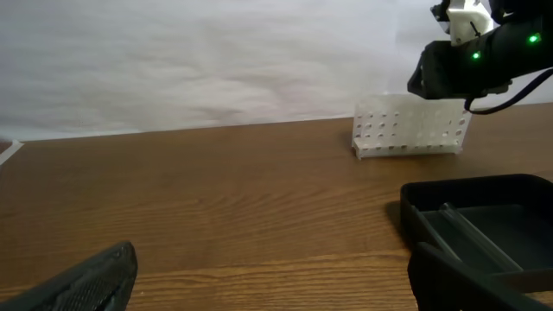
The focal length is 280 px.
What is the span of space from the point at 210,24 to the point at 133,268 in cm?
52.1

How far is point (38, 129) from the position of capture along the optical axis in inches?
24.21

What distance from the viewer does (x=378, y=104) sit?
45.6 centimetres

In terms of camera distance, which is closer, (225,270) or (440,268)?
(440,268)

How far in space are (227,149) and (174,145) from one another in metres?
0.11

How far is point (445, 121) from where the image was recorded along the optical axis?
0.45 m

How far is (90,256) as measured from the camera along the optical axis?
1.084 ft

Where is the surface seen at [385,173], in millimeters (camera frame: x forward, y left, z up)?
(444, -182, -27)

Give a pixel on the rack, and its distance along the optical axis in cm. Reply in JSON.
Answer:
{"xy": [410, 130], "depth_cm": 45.7}

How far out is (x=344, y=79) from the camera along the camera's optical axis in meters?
0.60

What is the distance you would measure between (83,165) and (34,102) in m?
0.21

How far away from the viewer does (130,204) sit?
411 mm

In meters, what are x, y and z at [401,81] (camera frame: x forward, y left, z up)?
(0.606, -0.283, 0.163)

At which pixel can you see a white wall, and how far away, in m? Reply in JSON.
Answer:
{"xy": [191, 60], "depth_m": 0.558}

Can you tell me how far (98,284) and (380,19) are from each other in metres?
0.61

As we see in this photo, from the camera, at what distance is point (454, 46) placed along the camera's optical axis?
338 mm

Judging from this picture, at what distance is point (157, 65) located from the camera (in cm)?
55.9

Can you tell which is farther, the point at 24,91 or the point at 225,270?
the point at 24,91

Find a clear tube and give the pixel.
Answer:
[467,232]

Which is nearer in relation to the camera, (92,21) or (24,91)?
(92,21)
